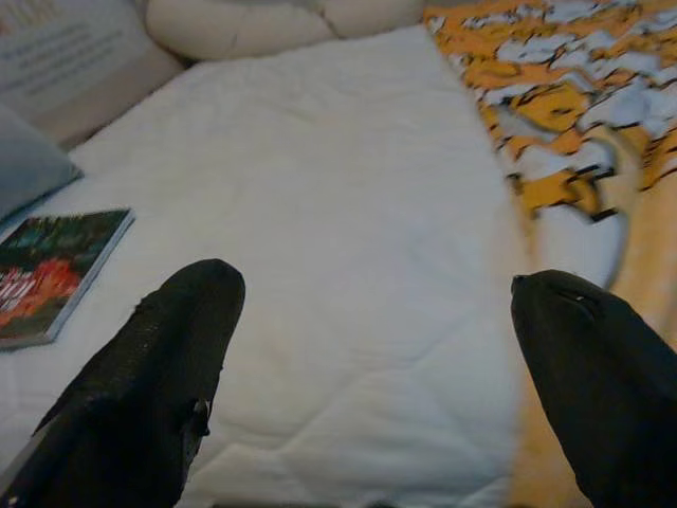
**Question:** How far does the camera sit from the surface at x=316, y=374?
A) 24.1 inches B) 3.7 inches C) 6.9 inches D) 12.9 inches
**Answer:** D

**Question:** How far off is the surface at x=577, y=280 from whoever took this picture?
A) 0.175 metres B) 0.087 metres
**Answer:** B

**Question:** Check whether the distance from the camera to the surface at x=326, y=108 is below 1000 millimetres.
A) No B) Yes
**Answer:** B

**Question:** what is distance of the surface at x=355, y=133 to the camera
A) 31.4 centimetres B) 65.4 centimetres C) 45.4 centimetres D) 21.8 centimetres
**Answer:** B

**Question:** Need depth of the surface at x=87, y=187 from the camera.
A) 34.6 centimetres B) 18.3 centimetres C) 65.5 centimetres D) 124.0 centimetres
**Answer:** C

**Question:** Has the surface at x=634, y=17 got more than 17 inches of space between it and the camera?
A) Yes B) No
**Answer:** A

